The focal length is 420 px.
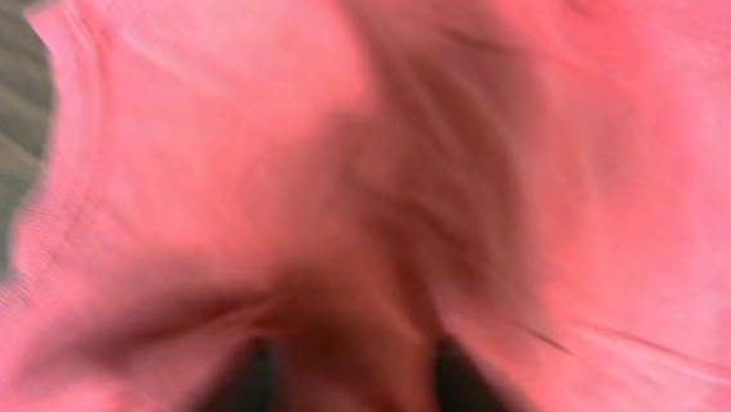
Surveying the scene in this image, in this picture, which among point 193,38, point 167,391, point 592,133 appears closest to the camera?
point 167,391

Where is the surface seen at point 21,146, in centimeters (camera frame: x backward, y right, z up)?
(-14.8, -12.6, 2.2)

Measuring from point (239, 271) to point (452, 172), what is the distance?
3.58 inches

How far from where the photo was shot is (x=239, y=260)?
151mm

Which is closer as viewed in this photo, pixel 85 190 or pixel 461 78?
pixel 85 190

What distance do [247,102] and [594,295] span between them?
0.158 meters

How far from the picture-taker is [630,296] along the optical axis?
0.574 ft

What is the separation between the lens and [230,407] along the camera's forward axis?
0.061 m

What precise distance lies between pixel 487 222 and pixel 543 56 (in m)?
0.078

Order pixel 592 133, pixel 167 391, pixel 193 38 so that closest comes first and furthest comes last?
pixel 167 391, pixel 193 38, pixel 592 133

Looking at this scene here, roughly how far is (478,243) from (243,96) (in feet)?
0.355

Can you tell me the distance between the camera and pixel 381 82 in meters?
0.171

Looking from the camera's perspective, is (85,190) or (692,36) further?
(692,36)

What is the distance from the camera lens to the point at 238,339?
14.7 centimetres

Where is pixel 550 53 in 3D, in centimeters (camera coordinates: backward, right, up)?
(-18.4, 8.0, 6.6)

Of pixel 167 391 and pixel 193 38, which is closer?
pixel 167 391

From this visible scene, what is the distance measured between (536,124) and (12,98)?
0.205 meters

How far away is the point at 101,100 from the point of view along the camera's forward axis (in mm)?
153

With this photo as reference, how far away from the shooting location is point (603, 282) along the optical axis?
0.569 feet

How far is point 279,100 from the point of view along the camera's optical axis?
163 mm

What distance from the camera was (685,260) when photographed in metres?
0.182

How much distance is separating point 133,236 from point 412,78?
123mm

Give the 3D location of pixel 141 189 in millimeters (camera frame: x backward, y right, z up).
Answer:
(-150, -82, 6)
